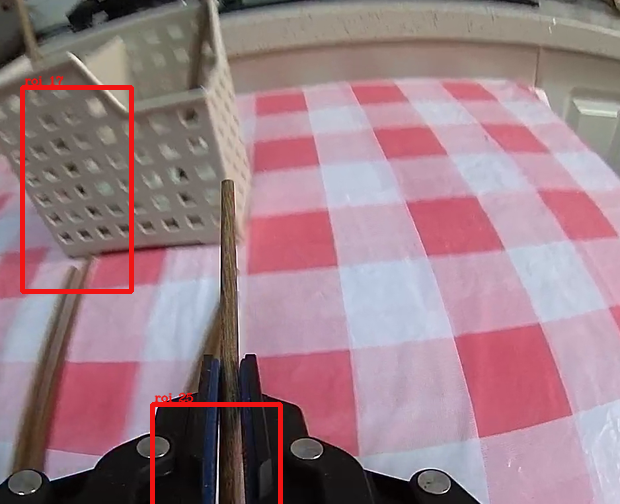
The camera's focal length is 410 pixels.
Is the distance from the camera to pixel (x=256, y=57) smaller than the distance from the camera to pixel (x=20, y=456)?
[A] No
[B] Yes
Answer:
[A] No
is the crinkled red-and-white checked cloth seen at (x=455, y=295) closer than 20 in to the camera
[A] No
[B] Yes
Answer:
[B] Yes
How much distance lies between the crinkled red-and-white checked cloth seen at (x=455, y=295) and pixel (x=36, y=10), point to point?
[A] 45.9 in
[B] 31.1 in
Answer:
[A] 45.9 in
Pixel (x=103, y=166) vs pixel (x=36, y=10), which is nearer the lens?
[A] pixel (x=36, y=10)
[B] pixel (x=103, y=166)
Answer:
[B] pixel (x=103, y=166)
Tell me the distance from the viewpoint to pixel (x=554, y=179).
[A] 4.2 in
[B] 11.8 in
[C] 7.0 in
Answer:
[B] 11.8 in
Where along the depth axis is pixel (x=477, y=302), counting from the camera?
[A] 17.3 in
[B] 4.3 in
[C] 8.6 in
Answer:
[C] 8.6 in
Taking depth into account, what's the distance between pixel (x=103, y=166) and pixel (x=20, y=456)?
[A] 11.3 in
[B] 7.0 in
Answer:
[B] 7.0 in
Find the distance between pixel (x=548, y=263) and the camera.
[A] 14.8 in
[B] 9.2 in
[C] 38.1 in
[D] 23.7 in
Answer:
[B] 9.2 in
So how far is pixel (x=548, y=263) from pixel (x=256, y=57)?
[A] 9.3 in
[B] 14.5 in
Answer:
[B] 14.5 in
